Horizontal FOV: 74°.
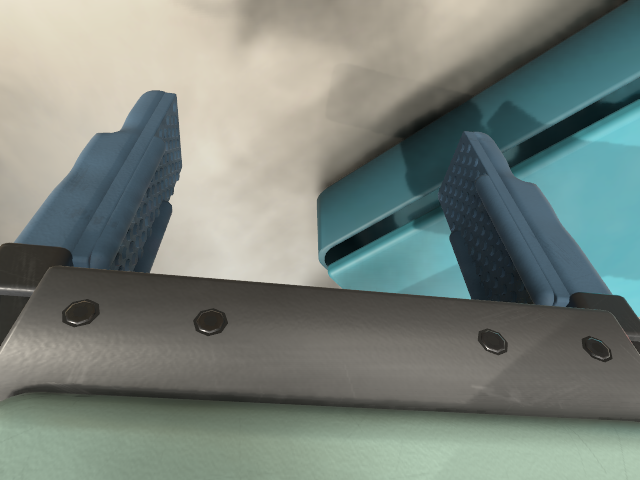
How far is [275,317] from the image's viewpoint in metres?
0.064

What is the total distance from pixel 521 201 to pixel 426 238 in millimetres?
70

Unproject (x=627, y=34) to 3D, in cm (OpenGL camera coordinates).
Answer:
(11.9, 8.0, -16.6)

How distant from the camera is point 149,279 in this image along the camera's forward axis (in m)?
0.066

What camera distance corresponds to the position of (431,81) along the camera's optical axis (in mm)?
202

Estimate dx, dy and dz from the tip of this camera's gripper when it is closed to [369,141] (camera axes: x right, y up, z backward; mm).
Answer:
(26, 19, -73)

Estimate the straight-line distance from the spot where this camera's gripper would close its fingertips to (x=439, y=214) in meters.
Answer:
0.061

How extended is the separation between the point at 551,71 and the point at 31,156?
25.4 cm

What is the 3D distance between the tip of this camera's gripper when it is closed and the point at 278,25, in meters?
0.072

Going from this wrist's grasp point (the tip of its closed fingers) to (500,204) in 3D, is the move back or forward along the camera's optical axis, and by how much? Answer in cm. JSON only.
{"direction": "back", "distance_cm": 3.4}

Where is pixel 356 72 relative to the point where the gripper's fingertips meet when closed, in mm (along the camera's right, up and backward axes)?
(17, 46, -48)

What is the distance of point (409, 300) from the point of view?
7.1cm

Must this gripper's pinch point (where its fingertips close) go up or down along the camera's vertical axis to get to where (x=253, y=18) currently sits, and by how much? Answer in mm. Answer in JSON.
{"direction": "up", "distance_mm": 62}

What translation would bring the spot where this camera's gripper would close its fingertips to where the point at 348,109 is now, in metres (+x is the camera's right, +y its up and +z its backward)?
(0.014, 0.032, -0.061)

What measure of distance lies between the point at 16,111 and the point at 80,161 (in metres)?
0.146

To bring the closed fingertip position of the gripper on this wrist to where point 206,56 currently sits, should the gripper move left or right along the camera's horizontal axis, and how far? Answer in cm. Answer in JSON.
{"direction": "left", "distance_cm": 5.1}

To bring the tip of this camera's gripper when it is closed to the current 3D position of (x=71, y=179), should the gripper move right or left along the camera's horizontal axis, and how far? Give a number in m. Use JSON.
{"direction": "left", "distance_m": 0.055}

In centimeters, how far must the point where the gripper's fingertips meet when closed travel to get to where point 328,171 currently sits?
8.5

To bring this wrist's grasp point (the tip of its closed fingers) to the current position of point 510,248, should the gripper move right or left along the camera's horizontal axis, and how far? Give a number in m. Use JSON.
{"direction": "right", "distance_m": 0.047}

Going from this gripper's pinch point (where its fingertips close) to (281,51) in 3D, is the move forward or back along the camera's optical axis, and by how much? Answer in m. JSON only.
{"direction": "forward", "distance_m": 0.041}
